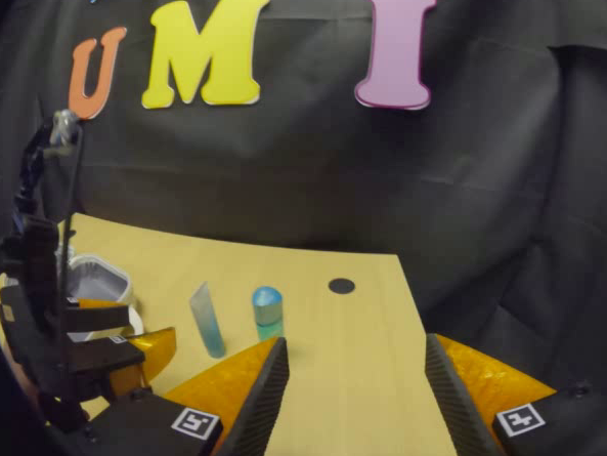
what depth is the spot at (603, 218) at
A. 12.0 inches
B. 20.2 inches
B. 20.2 inches
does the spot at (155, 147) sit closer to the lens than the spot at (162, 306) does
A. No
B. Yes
A. No
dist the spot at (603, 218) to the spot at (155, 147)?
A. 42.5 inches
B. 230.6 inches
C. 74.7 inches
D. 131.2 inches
A. 42.5 inches
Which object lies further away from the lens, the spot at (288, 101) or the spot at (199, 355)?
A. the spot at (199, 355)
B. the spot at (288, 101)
B. the spot at (288, 101)
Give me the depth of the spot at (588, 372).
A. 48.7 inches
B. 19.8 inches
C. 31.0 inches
B. 19.8 inches
